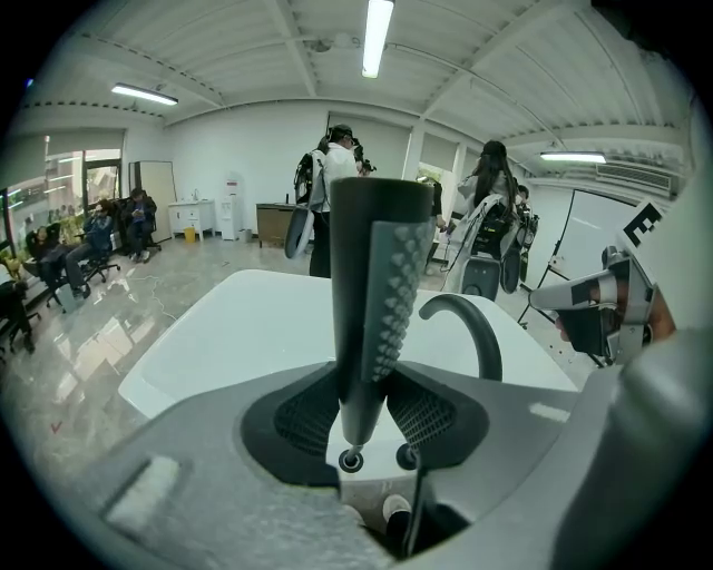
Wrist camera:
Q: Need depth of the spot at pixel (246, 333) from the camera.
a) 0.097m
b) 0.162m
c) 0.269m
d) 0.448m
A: d
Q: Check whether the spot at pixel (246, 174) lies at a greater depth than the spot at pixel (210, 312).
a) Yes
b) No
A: a
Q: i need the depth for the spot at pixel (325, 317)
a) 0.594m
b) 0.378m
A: a
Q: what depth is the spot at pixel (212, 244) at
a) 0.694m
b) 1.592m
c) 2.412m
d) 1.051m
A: c
